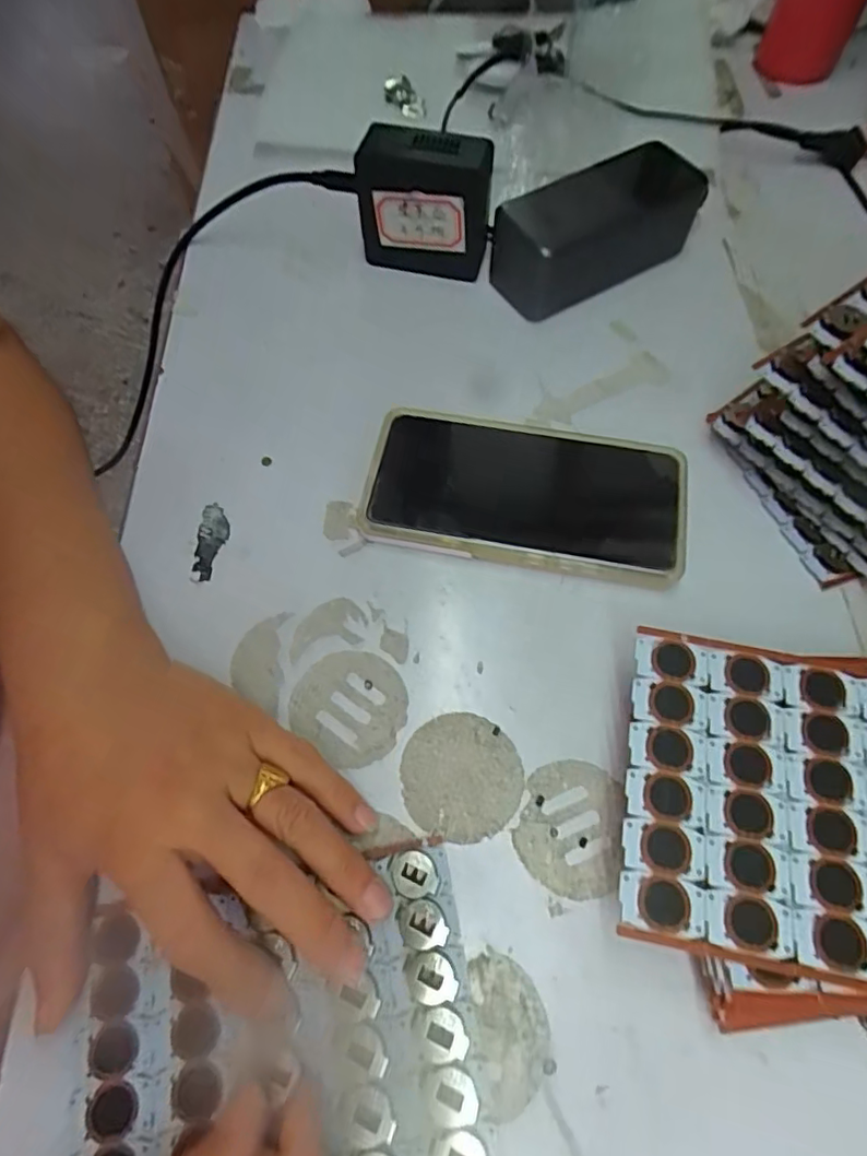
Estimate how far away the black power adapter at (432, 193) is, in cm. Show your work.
Opposite edges: (425, 129), (425, 275)
Physical size parallel to the image plane ≈ 9.1 cm
Size in pixels = 275 - 129 = 146 px
Focal length ≈ 610 px
Depth = focal length · physical size / size in pixels = 610 · 9.1 / 146 = 38.0 cm
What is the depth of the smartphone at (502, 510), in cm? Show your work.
Opposite edges: (369, 472), (686, 523)
Physical size parallel to the image plane ≈ 17.1 cm
Size in pixels = √((686 - 369)² + (523 - 472)²) = 321 px
Depth = focal length · physical size / size in pixels = 610 · 17.1 / 321 = 32.5 cm
